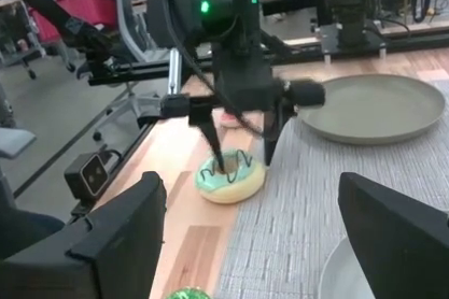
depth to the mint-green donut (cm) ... 39.8
